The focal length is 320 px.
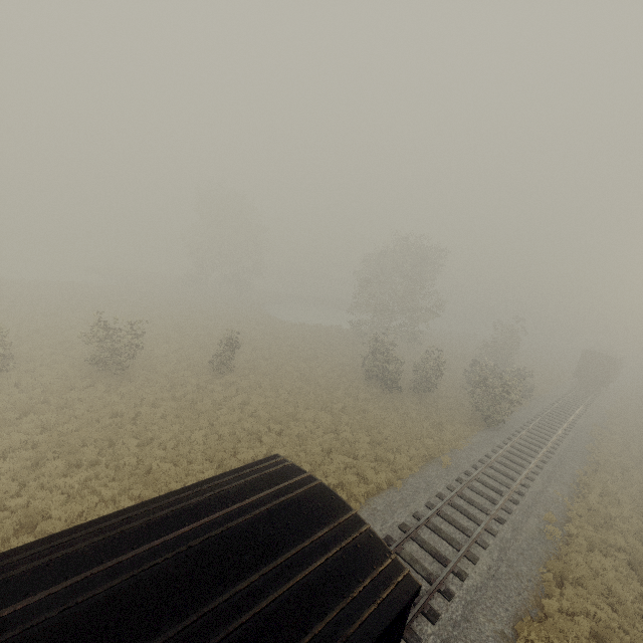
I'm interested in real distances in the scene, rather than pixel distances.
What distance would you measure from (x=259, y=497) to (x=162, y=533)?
1492 mm

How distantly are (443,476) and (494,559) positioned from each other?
14.8 feet

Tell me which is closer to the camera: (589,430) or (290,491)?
(290,491)

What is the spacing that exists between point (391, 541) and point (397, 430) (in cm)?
945

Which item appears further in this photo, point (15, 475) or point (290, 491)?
point (15, 475)

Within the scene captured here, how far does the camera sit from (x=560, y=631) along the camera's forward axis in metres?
9.87

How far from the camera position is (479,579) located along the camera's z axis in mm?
10555

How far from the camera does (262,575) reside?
4043 mm

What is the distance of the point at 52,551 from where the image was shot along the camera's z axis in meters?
3.99

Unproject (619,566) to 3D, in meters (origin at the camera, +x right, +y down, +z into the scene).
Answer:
(11.97, 9.83, 12.91)

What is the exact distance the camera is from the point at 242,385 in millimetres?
21969

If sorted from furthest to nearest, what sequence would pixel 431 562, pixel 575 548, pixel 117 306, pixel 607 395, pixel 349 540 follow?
pixel 607 395, pixel 117 306, pixel 575 548, pixel 431 562, pixel 349 540

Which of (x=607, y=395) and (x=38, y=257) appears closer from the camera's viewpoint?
(x=607, y=395)

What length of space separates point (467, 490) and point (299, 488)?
12.8 meters

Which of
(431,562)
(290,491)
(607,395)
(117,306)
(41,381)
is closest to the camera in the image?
(290,491)

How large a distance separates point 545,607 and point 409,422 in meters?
11.1

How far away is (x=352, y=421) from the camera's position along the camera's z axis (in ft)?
66.6
